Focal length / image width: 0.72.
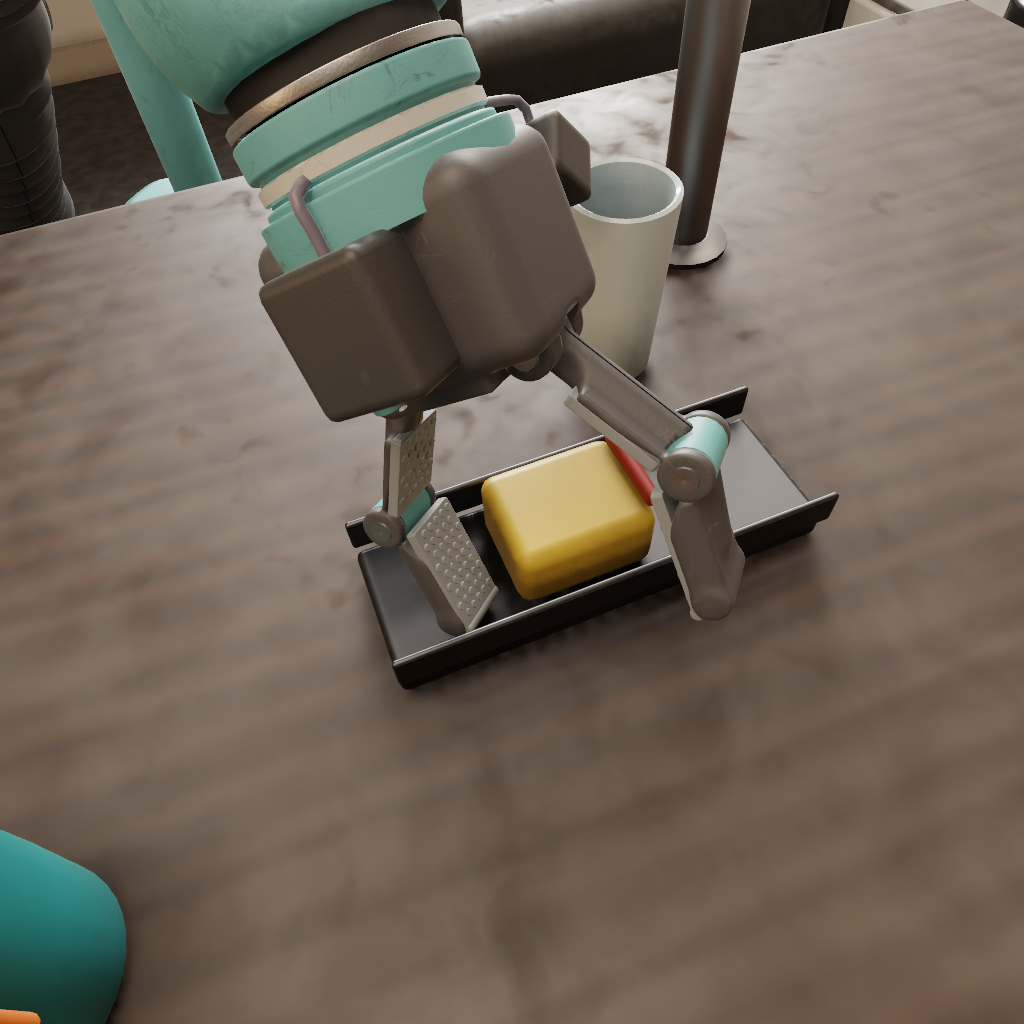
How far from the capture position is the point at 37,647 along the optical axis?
0.297m

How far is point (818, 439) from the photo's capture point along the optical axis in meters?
0.342

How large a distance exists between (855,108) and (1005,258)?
0.175 meters

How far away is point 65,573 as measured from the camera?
0.317 m

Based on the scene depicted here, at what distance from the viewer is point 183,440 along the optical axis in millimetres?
359

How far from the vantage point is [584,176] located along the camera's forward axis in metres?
0.260

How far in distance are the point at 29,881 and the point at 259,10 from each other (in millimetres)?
212

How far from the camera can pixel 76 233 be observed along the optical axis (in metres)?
0.467

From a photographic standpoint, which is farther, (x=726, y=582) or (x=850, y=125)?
(x=850, y=125)

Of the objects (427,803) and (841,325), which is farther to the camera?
(841,325)

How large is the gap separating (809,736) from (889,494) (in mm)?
120

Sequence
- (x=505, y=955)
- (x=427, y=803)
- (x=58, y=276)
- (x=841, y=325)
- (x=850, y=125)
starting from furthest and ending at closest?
(x=850, y=125), (x=58, y=276), (x=841, y=325), (x=427, y=803), (x=505, y=955)

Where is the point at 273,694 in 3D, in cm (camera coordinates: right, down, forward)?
(-8.9, 6.8, 28.1)

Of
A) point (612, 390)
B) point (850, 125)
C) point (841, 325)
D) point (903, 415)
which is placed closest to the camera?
point (612, 390)

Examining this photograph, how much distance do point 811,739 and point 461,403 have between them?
21.2cm

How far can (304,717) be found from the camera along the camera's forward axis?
0.902 feet

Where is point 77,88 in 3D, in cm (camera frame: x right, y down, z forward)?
(-139.8, -136.2, 240.7)

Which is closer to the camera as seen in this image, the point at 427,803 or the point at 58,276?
the point at 427,803

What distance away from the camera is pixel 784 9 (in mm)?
1689

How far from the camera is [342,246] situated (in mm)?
165

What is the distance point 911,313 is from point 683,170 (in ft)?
0.459

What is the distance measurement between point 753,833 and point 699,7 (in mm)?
336

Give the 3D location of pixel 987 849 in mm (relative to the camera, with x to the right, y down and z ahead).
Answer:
(152, 108, 239)
